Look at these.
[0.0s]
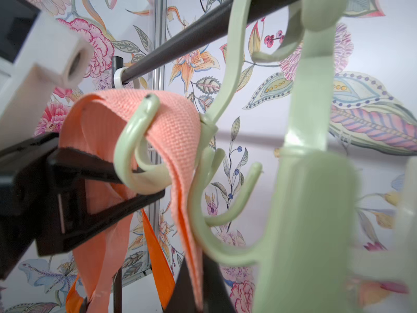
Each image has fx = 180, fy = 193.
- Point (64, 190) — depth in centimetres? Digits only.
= 9.9
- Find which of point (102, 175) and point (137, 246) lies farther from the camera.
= point (137, 246)
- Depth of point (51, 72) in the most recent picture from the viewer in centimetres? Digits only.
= 8.3
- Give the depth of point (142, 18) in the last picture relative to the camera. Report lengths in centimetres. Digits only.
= 54.3
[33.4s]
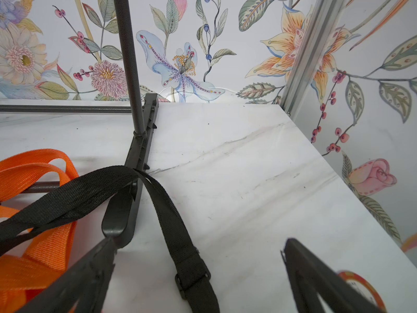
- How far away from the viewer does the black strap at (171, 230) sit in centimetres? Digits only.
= 18.8
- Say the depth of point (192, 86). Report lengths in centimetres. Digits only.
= 45.7
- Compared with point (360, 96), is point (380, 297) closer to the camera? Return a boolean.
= True
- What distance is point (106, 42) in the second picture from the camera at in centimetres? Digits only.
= 37.1
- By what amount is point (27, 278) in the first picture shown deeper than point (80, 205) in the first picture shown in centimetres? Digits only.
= 35.1
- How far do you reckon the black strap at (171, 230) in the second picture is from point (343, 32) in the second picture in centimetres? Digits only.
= 45.0
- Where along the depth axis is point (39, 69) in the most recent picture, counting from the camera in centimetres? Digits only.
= 37.6
